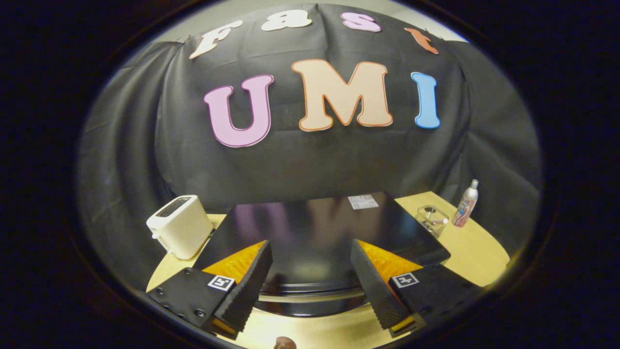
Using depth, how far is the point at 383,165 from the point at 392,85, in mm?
384mm.

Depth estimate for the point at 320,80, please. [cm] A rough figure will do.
44cm.

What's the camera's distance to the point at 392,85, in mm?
456mm.

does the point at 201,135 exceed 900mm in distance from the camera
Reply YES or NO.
NO.

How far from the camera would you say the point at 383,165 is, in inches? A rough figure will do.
24in.

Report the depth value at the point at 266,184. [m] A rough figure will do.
0.62m.

